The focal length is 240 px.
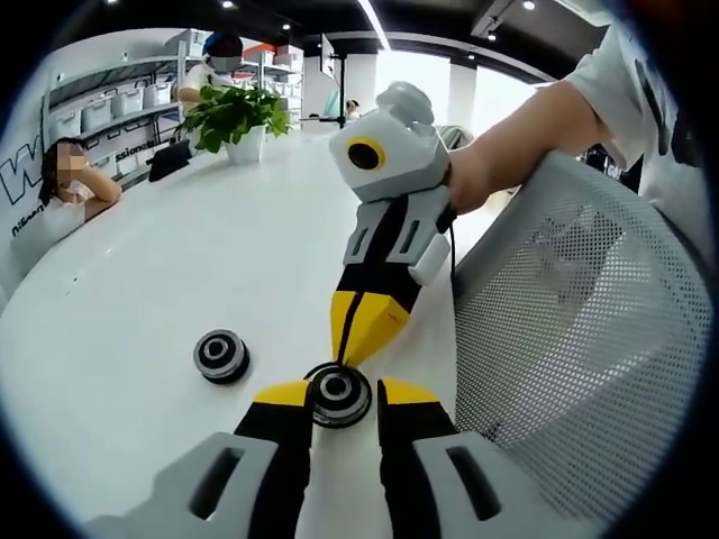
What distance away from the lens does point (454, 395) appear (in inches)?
5.87

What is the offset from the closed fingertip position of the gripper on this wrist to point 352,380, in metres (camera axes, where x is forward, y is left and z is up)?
(0.023, 0.005, -0.008)

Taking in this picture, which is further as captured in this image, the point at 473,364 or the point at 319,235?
the point at 319,235

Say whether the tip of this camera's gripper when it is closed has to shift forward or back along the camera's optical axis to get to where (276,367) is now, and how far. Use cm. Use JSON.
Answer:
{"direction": "forward", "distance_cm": 4.6}

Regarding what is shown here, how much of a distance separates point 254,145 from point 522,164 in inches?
29.60

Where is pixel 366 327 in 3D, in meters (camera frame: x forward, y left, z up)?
(0.132, -0.007, -0.030)

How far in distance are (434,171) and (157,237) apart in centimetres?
42.4

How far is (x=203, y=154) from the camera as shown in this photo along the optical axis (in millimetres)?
976

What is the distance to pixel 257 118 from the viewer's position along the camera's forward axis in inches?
22.81

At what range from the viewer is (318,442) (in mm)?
121

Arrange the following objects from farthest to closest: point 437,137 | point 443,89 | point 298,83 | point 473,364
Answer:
point 443,89
point 298,83
point 473,364
point 437,137

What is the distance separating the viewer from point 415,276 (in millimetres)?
137

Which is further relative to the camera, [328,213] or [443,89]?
[443,89]

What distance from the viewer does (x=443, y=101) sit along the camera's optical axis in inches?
150.44

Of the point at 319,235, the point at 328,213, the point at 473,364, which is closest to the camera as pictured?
the point at 473,364

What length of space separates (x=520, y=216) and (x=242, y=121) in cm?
72.9

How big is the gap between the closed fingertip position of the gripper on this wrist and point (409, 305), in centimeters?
5.5

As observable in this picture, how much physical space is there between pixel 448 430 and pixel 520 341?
0.14m

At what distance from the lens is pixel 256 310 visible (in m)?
0.20

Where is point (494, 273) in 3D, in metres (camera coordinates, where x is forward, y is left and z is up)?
(0.216, -0.144, 0.000)

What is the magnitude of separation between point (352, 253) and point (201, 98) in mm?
812

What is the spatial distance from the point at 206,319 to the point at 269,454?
179 mm

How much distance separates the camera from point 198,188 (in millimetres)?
499

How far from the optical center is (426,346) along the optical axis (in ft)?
0.60

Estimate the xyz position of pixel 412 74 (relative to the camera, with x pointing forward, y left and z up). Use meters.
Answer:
(3.585, -1.207, 4.148)

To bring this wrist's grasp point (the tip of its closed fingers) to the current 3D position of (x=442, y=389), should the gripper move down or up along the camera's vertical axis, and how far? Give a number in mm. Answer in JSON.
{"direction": "down", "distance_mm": 28}

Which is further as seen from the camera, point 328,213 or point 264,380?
point 328,213
